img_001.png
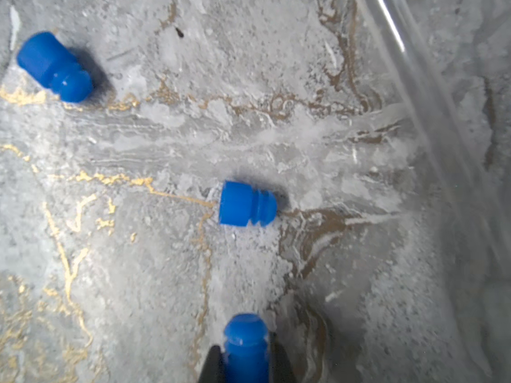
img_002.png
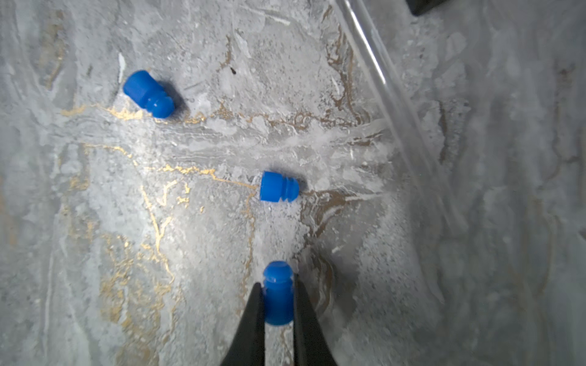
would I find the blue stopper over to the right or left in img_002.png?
left

